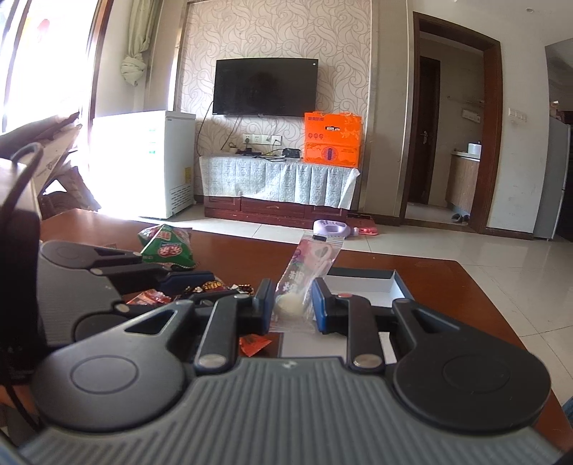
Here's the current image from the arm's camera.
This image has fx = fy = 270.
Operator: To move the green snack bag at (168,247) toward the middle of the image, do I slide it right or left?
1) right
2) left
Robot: 1
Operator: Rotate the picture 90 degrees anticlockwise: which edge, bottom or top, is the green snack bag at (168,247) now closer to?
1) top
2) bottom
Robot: 2
